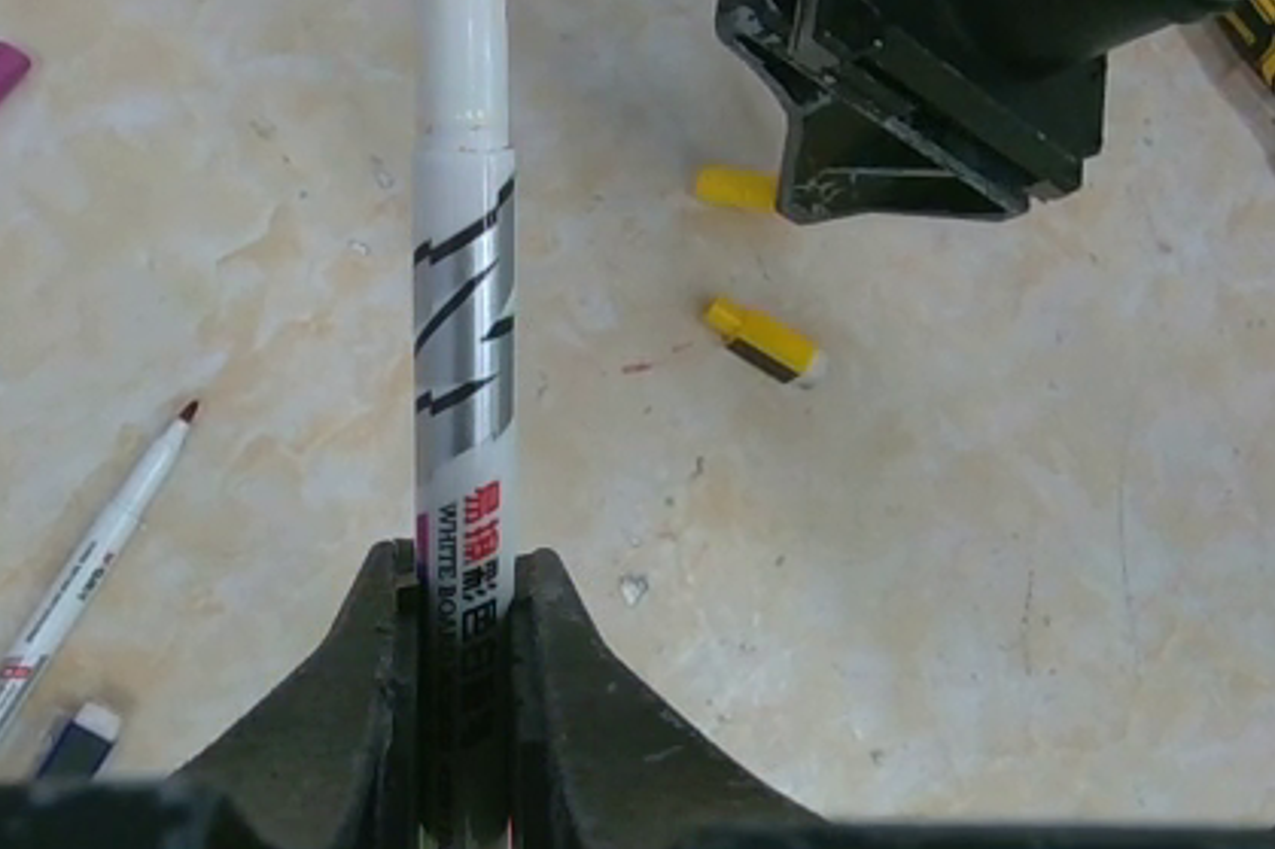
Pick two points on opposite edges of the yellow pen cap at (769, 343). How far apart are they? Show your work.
Actual size ≈ 3.9 cm
Opposite edges: (711, 308), (820, 374)
Size in the image = √((820 − 711)² + (374 − 308)²) = 127 px
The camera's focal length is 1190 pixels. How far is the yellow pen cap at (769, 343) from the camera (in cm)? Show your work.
Depth = focal length × actual size ÷ size in the image = 1190 × 3.9 ÷ 127 = 36.5 cm
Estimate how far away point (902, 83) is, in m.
0.258
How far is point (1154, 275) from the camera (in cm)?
41.1
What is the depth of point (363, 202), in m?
0.360
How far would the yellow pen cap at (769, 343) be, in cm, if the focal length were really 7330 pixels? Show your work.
Depth = focal length × actual size ÷ size in the image = 7330 × 3.9 ÷ 127 = 225.1 cm
